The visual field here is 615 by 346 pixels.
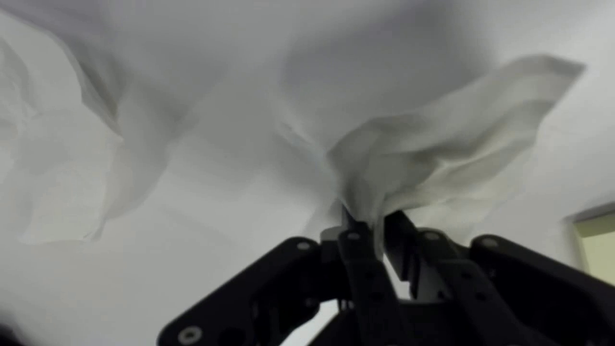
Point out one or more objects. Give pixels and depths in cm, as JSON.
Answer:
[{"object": "crumpled white napkin", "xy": [442, 144], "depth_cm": 14.7}]

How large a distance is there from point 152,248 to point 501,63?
7.99 inches

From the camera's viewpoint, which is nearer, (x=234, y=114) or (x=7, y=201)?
(x=234, y=114)

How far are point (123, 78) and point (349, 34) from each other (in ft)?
0.311

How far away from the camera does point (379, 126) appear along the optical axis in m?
0.148

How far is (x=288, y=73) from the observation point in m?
0.140

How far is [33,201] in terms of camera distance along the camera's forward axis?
19.7 cm

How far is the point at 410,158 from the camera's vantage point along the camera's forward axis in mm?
150

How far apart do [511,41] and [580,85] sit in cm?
3.4

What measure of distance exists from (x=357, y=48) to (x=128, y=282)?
0.684ft

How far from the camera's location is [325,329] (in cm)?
8.8

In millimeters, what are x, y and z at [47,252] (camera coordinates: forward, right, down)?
(222, -165, 49)

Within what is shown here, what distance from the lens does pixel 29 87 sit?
15.4 cm

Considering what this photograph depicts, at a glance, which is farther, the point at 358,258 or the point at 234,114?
the point at 234,114

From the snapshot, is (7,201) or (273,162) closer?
(273,162)

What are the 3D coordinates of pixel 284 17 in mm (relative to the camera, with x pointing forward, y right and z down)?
(129, -9, -58)

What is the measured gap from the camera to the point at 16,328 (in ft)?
0.921

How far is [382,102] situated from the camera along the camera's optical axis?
0.143 metres
